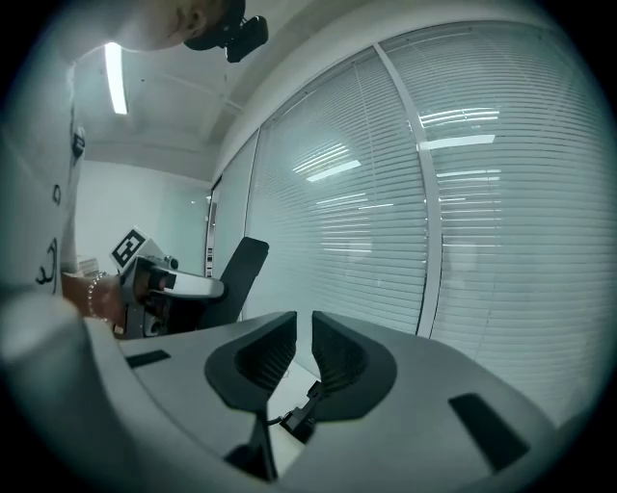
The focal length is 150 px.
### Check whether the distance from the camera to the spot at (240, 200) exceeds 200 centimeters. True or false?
False.

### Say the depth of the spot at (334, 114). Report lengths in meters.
0.551 meters.

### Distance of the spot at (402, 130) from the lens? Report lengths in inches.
14.0 inches.

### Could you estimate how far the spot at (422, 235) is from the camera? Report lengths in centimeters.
33.3 centimeters.

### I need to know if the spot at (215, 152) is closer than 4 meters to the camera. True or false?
True.

